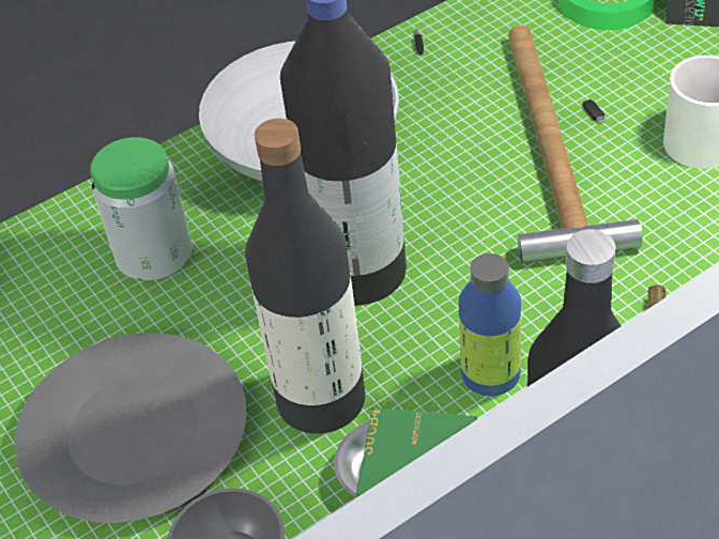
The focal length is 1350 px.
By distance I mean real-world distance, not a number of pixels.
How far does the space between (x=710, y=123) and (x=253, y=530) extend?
56.8 cm

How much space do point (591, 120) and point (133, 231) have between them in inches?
18.66

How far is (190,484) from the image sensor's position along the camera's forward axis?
42.80 inches

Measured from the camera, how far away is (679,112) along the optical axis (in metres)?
1.265

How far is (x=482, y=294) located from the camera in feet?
3.477

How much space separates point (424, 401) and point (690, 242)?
30.0 centimetres

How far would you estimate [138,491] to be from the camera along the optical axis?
1092 millimetres

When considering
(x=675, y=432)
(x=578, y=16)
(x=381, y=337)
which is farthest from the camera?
(x=578, y=16)

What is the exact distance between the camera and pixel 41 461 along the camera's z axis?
111.6 cm

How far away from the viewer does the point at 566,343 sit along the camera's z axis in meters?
0.881

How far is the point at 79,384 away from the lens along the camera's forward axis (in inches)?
46.04

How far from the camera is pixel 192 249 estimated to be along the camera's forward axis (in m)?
1.271

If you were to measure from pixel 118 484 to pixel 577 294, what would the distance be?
44.7 centimetres

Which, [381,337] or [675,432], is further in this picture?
[381,337]

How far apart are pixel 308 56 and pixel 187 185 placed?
1.111 feet

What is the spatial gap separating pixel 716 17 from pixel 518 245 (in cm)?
39.1

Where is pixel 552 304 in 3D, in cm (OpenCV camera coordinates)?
(17.2, 3.1, 119.9)

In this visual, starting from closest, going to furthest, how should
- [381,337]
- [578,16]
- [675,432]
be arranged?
1. [675,432]
2. [381,337]
3. [578,16]

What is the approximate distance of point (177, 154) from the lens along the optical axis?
4.499 ft

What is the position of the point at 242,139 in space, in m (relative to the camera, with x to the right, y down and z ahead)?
(-0.117, -0.130, 1.363)

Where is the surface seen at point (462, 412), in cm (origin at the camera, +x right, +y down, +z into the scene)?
(8.6, 11.9, 112.8)
